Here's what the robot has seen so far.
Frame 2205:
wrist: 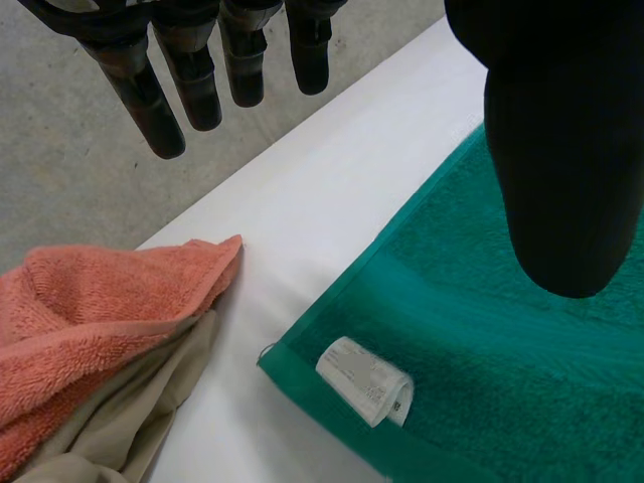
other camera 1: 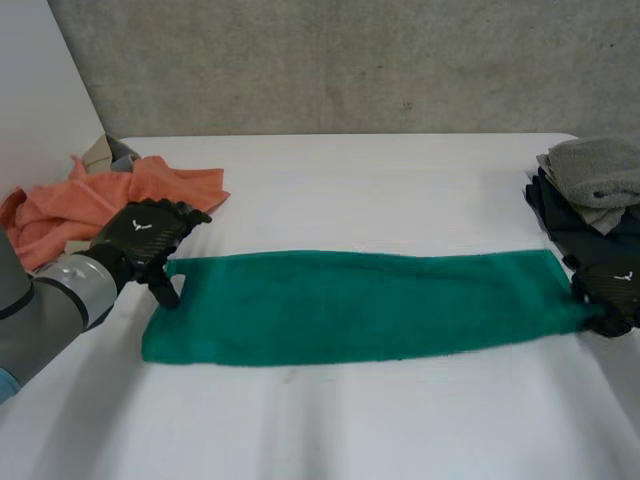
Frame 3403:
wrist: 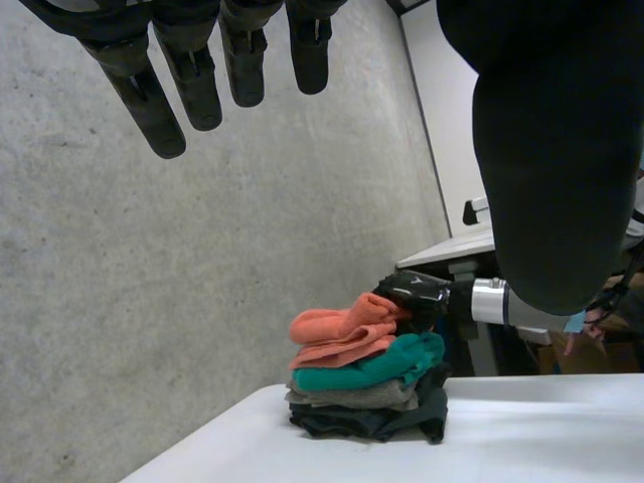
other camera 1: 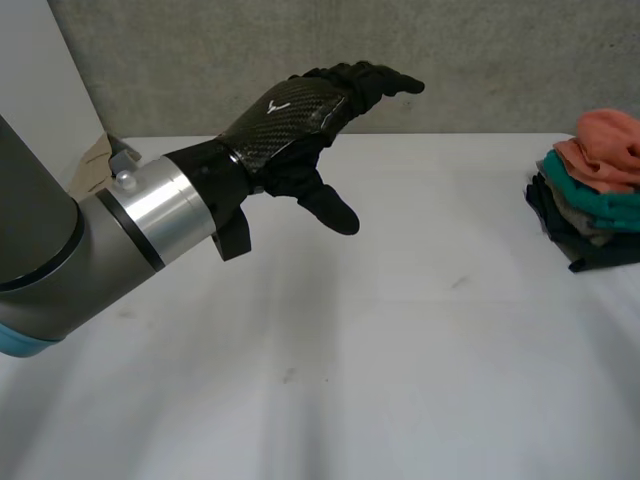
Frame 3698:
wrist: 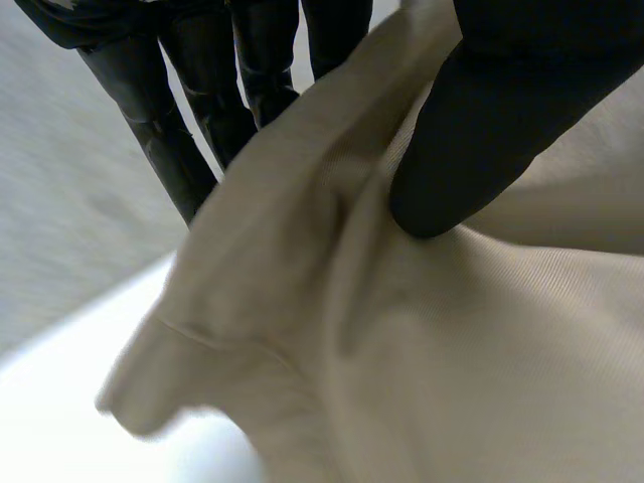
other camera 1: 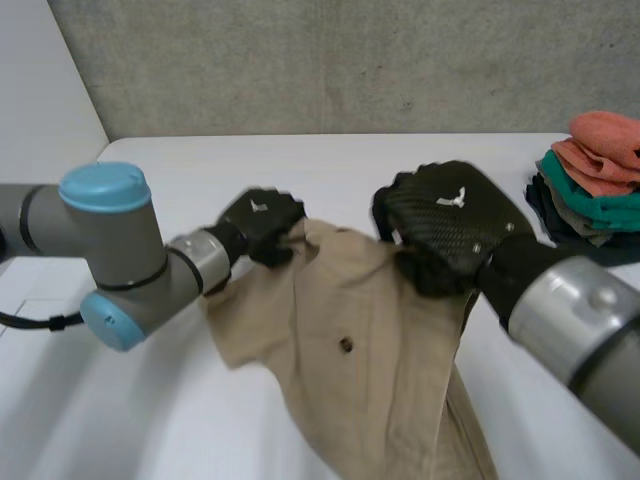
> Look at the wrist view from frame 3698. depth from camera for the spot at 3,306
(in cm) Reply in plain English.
The camera is 46.1cm from the spot at 3,306.
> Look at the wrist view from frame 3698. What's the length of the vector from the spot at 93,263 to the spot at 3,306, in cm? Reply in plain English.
Somewhere around 10.5cm.
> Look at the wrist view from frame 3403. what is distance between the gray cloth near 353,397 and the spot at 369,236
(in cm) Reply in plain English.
Roughly 109.8cm.
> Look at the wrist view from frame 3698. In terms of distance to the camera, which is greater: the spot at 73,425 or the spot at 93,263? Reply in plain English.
Probably the spot at 93,263.
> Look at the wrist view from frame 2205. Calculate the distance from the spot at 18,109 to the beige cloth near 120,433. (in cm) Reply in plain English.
About 49.7cm.
